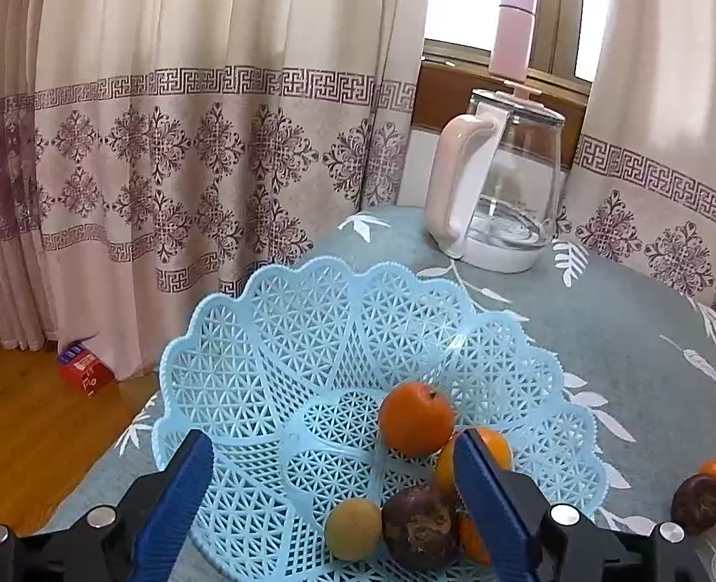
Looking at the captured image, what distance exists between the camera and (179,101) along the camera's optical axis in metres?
0.61

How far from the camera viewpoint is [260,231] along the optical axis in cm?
73.8

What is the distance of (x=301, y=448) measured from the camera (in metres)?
0.19

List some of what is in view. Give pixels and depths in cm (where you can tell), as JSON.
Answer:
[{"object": "dark brown fruit", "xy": [422, 528], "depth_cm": 14.3}, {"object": "glass kettle", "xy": [504, 193]}, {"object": "blue basket", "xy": [256, 349], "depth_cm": 20.9}]

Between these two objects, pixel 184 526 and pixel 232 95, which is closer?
pixel 184 526

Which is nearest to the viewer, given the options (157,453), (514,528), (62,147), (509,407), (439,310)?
(514,528)

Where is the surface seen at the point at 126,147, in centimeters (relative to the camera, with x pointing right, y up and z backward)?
(-50.7, 33.7, -75.1)

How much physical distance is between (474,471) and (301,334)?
15.4 centimetres

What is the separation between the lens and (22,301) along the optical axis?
3.286 feet

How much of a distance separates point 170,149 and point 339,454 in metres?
0.65

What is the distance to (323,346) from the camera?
0.24 meters

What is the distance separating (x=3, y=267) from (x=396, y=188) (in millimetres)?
1235

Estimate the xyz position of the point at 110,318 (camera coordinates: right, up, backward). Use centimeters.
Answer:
(-70.1, -6.4, -98.7)

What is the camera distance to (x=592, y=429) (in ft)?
0.59

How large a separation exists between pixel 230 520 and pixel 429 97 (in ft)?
2.10

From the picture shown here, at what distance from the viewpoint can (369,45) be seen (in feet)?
1.73

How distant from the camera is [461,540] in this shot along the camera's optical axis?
14.6cm

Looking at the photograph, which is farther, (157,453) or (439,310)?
(439,310)
